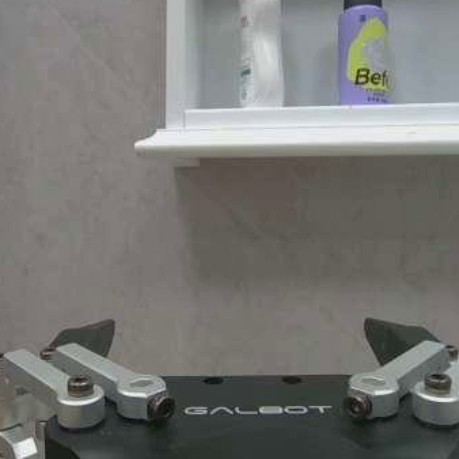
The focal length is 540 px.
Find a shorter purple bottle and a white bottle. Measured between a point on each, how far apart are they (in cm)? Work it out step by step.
Shorter purple bottle: pixel (363, 29), depth ≈ 46.7 cm
White bottle: pixel (262, 90), depth ≈ 48.3 cm
Gap across the image ≈ 10.1 cm
Depth gap = 48.3 − 46.7 = 1.6 cm
Total distance = √(gap across the image² + depth gap²) = √(10.1² + 1.6²) = 10.2 cm
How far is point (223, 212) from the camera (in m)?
0.564
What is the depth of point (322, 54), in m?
0.545
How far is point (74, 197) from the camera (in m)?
0.597
